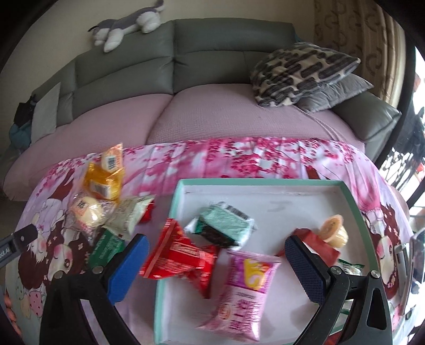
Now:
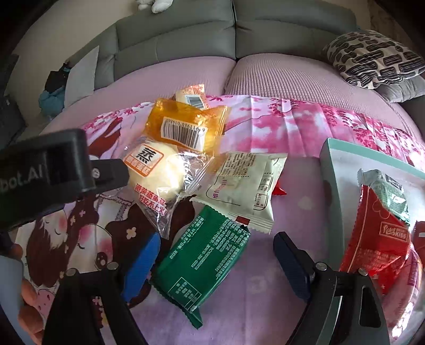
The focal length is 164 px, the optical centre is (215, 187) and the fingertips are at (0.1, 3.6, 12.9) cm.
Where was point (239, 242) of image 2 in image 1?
[116, 245]
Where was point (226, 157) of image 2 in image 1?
[121, 201]
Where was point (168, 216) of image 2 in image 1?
[93, 235]
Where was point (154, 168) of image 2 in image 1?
[85, 211]
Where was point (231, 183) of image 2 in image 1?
[117, 217]
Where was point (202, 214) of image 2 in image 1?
[105, 233]
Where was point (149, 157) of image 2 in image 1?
[83, 205]
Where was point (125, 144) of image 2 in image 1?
[75, 192]
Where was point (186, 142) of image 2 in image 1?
[102, 194]
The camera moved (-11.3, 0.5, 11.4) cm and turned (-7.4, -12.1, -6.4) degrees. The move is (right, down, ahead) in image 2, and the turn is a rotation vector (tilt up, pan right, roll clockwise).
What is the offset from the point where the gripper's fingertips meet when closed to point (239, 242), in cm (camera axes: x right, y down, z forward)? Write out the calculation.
Match in image 1: (116, 245)
Lens distortion: too large to triangulate
Estimated depth ≈ 10.0 cm
Right of the camera ≈ 1.5 cm
Down from the camera ≈ 3.5 cm
Offset = (right, down, depth) − fingertips = (1.5, 3.5, 10.0) − (0.1, 3.6, 12.9) = (1.4, -0.1, -2.9) cm
Is that point where the fingertips would close? maybe
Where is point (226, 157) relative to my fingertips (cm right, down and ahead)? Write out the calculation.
Match in image 1: (121, 201)
Lens distortion: too large to triangulate
Estimated depth ≈ 15.2 cm
Right of the camera = (x − centre x) × depth / focal length = (226 − 215) × 15.2 / 164 = 1.0 cm
Down from the camera = (y − centre y) × depth / focal length = (157 − 187) × 15.2 / 164 = -2.8 cm
Offset = (right, down, depth) − fingertips = (1.0, -2.8, 15.2) − (0.1, 3.6, 12.9) = (0.9, -6.4, 2.3) cm
Is that point where the fingertips would close? no
